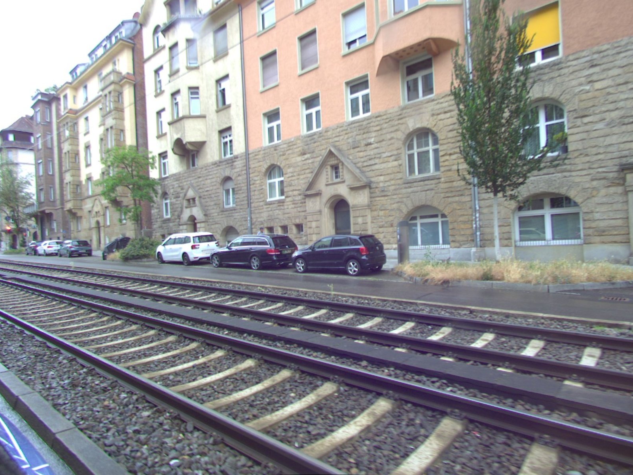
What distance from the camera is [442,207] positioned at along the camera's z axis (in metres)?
16.2

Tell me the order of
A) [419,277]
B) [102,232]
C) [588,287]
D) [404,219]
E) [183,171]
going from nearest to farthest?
[588,287], [419,277], [404,219], [183,171], [102,232]

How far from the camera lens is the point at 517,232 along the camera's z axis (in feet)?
48.4

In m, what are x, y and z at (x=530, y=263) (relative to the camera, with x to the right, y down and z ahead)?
(6.34, 0.76, 11.62)

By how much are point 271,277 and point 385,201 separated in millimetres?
6579

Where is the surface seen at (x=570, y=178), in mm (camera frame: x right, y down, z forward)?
(8565, -1931, 13184)

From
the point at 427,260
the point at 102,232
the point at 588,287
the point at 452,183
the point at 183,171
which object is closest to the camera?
the point at 588,287

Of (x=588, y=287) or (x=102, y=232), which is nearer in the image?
(x=588, y=287)

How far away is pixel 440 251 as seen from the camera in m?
16.3

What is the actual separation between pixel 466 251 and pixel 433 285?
5.01 meters

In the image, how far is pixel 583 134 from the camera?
42.4 ft

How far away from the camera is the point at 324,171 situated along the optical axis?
798 inches

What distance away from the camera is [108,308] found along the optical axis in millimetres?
9152

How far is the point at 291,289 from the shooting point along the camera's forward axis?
1095 cm

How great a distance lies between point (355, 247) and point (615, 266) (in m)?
7.38

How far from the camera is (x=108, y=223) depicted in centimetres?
3879

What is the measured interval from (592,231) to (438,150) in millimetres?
7254

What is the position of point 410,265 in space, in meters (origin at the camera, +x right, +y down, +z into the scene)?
(3.27, 0.95, 13.76)

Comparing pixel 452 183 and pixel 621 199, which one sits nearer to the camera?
pixel 621 199

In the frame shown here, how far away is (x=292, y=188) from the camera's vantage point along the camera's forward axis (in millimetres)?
21892

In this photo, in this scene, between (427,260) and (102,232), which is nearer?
(427,260)

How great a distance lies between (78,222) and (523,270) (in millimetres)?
47741

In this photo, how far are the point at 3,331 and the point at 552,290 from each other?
1145cm
